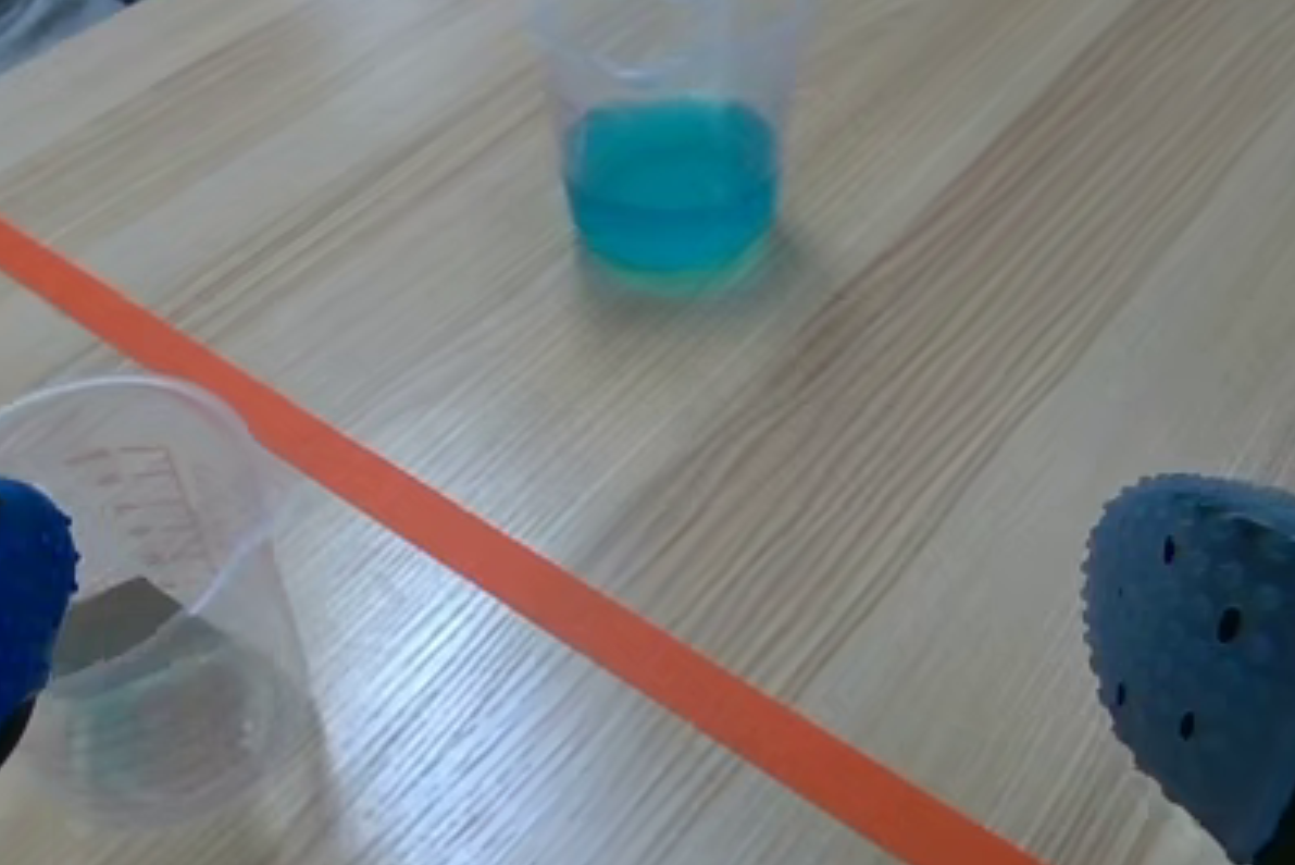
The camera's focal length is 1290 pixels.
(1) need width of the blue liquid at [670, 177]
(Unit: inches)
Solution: ~2.8 inches.
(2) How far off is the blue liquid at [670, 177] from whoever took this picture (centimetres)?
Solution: ~42.4 centimetres.
